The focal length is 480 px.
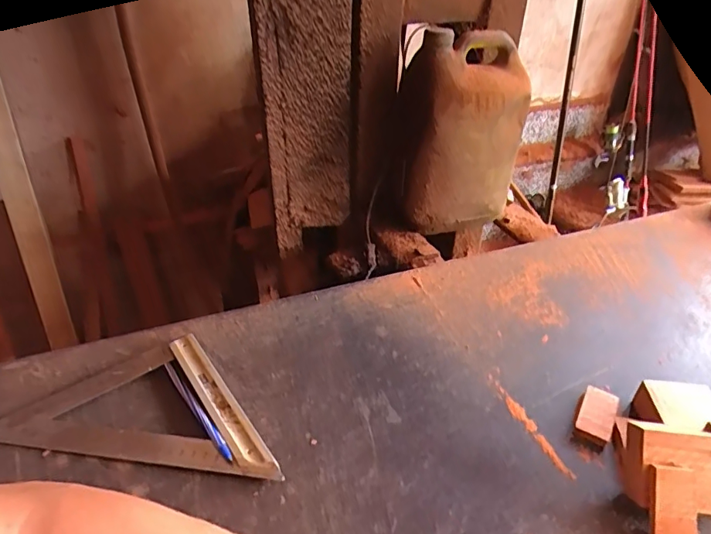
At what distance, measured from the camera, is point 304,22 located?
0.650 m

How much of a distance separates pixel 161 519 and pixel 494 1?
2.564 ft

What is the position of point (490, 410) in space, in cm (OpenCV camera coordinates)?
(12.2, 13.0, 43.7)

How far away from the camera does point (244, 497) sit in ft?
1.191

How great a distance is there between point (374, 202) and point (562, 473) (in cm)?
50.6

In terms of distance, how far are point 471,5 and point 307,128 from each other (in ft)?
1.023

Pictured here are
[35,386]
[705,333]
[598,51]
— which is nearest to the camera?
[35,386]

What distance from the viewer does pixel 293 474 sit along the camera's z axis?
0.384 m

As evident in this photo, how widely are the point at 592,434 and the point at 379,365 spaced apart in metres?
0.195

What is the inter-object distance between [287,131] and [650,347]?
537mm

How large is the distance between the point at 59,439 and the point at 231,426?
0.464ft

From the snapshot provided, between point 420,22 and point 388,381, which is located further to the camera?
point 420,22

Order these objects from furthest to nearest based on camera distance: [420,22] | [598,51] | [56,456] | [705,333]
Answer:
[598,51], [420,22], [705,333], [56,456]

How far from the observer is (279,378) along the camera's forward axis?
456 mm

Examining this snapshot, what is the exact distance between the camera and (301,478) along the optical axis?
0.381 meters

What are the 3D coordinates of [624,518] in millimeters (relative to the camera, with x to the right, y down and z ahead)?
(199, 186, 356)

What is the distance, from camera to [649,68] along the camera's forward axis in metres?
1.420

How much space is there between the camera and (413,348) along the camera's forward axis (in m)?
0.494

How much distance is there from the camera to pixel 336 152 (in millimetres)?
752

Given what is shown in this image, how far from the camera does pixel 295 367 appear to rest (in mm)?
467

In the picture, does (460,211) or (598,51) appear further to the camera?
(598,51)

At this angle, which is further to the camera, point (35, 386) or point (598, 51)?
point (598, 51)

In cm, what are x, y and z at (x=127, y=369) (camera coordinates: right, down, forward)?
(-21.2, 9.5, 44.9)
